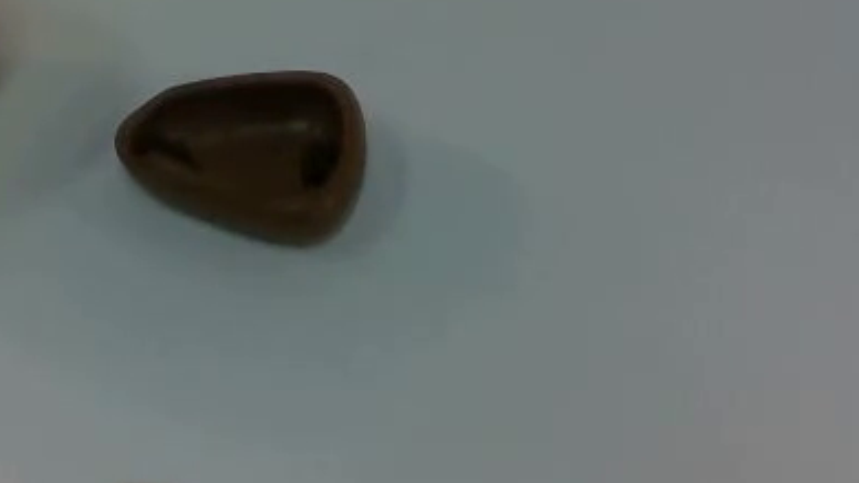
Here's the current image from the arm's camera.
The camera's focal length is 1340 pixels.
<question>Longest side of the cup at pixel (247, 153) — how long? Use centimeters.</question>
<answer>The length of the cup at pixel (247, 153) is about 9.4cm.</answer>
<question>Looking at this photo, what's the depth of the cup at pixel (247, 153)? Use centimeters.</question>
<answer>In this image, the depth of the cup at pixel (247, 153) is roughly 51.5cm.</answer>
